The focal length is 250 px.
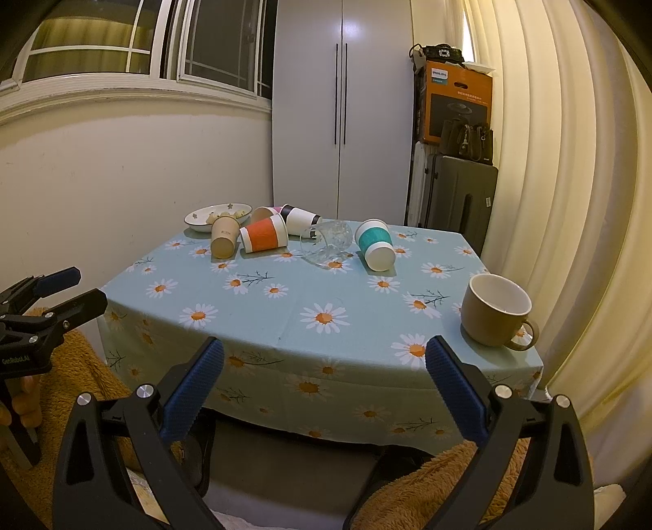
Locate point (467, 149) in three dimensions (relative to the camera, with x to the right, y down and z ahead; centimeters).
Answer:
(74.6, -62.8, 102.8)

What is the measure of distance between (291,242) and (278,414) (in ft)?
1.21

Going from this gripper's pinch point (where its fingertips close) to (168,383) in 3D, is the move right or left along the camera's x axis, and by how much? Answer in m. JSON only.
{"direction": "left", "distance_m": 0.057}

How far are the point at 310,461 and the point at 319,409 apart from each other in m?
0.31

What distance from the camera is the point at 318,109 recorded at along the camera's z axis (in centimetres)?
150.9

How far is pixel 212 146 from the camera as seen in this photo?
3.497ft

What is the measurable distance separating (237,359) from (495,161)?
1.51 meters

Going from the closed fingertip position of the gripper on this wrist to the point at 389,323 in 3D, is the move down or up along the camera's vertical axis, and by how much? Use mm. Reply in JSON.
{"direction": "down", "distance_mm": 36}

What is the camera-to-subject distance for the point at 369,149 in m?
1.59

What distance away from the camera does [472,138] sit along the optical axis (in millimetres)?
997

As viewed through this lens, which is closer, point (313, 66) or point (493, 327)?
point (493, 327)

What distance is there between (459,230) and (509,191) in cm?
37.6

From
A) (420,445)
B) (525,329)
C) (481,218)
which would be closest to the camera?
(525,329)

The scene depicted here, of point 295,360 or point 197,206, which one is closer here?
point 295,360

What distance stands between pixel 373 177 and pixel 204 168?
45.19 inches

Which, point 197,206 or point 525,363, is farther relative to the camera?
point 197,206

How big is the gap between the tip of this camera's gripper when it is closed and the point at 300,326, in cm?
20.6

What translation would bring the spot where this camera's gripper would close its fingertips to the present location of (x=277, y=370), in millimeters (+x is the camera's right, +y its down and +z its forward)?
(-61, 94, 177)

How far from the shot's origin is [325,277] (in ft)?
1.45

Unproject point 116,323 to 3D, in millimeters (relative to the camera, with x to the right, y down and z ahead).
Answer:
(-410, 105, 362)

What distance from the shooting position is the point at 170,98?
26.67 inches

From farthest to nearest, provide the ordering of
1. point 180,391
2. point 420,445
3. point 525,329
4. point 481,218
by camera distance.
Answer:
point 481,218 > point 420,445 > point 525,329 > point 180,391

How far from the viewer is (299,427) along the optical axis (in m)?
0.38

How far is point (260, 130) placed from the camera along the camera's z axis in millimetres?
1535

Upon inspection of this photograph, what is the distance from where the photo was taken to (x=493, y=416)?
0.06 meters

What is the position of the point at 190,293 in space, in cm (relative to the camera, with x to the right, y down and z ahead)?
(-22.6, 3.9, 38.5)

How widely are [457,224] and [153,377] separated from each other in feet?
4.74
